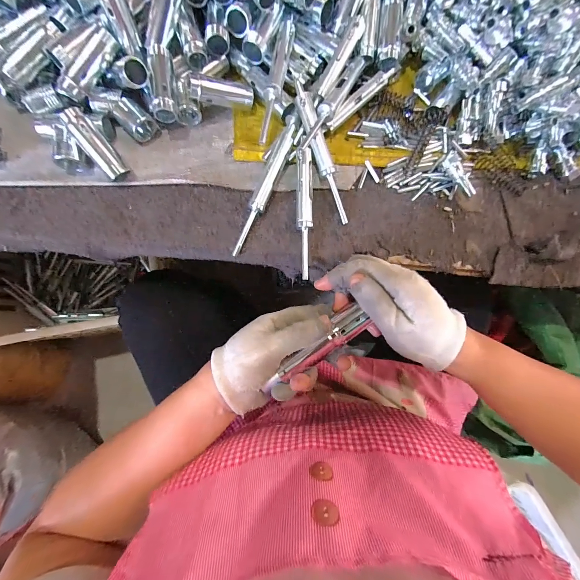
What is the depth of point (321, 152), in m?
0.312
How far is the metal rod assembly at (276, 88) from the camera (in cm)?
31.8
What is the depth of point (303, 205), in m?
0.307
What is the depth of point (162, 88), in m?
0.293
